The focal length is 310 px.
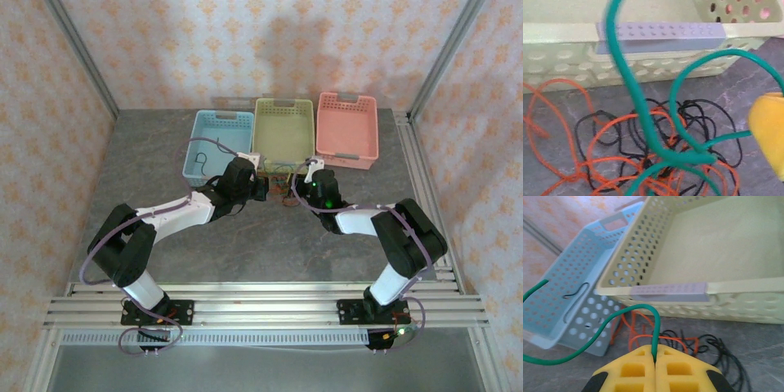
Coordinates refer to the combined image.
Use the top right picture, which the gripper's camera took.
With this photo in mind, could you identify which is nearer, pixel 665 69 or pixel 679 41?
pixel 679 41

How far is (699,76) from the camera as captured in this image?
0.903 ft

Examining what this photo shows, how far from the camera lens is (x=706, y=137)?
251 mm

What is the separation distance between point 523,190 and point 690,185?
0.115m

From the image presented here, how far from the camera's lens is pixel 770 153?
5.26 inches

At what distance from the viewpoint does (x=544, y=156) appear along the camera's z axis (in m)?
0.205

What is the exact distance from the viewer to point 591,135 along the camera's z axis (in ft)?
0.732

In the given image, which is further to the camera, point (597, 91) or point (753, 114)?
point (597, 91)

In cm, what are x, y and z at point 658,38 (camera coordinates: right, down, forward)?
(0.3, -3.2, 17.3)

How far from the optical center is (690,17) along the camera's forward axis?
30.6 cm

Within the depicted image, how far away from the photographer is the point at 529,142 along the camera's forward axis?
206 mm

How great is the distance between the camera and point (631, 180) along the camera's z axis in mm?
217

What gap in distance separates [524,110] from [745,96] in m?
0.188

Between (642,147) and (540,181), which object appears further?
(642,147)

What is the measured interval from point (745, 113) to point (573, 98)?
15.1 cm

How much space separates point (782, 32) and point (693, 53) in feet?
0.204

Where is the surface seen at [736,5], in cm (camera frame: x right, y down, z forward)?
(7.0, -7.6, 26.7)
